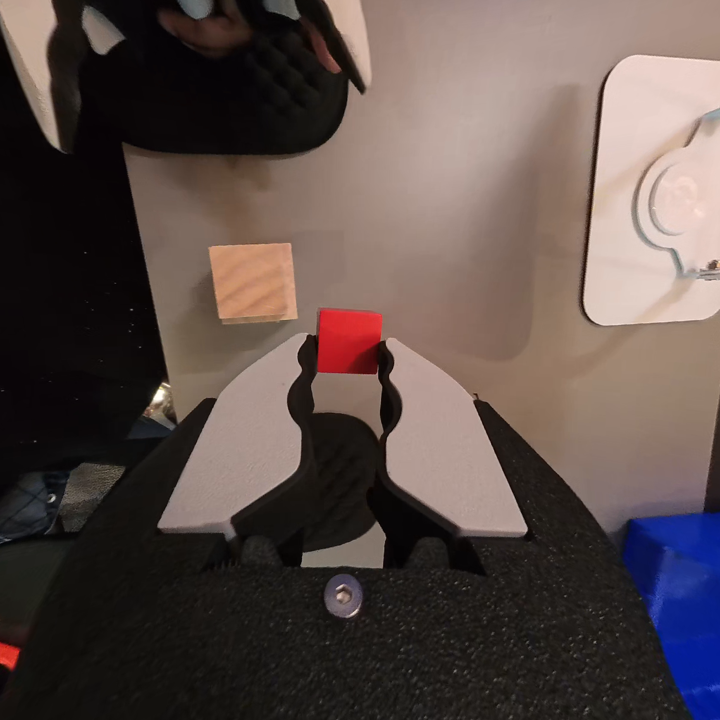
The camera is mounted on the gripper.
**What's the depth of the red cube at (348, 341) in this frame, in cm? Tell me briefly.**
About 13.2 centimetres.

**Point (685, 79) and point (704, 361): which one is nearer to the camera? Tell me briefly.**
Point (685, 79), by the look of it.

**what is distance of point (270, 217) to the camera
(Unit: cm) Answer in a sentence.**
The camera is 26.1 centimetres from point (270, 217).

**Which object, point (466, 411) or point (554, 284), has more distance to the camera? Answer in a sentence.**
Point (554, 284) is deeper.

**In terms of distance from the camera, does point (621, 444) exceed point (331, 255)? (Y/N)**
Y

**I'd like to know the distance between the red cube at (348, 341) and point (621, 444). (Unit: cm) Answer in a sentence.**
My estimate is 38.8 centimetres.

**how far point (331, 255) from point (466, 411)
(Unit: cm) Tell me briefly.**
Best guess: 21.6 centimetres.

